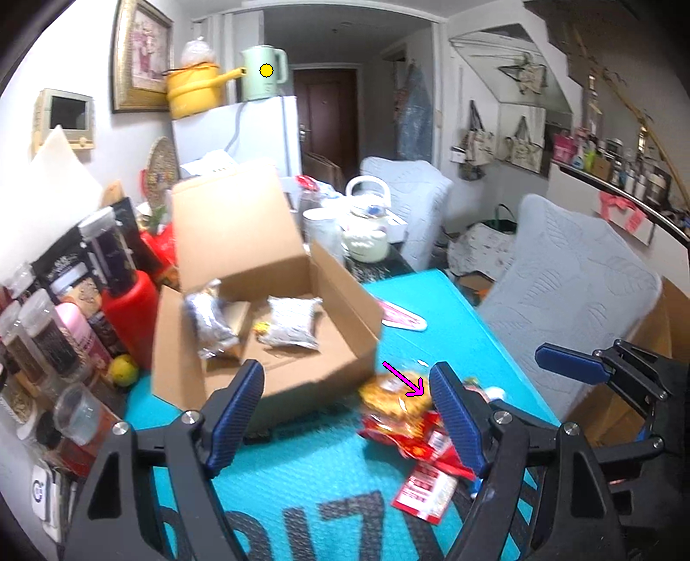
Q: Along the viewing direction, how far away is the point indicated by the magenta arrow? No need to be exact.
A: 279 mm
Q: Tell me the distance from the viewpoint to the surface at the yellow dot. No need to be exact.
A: 714 mm
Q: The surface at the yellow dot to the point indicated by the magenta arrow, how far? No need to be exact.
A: 1122 mm
